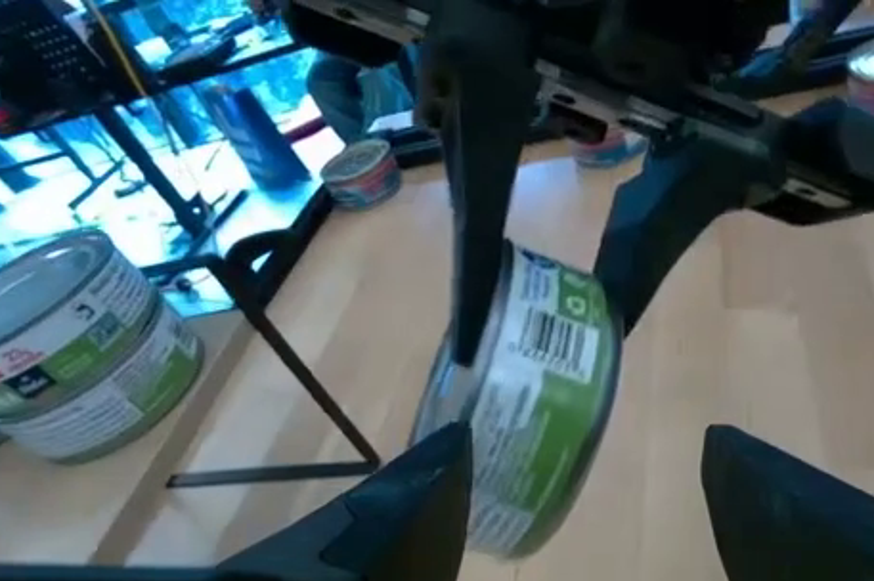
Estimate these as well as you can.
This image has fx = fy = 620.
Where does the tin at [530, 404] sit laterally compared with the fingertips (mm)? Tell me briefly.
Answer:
It comes to 10 mm to the left.
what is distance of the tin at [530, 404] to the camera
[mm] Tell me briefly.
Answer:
Depth: 149 mm.
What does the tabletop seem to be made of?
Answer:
Light-coloured wood
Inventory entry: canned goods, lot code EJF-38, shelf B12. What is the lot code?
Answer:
The lot code is EJF-38.
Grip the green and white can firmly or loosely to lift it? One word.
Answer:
Firmly
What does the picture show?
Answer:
Black gripper fingers hold a green and white can tilted above a pale wooden surface, with more cans nearby.
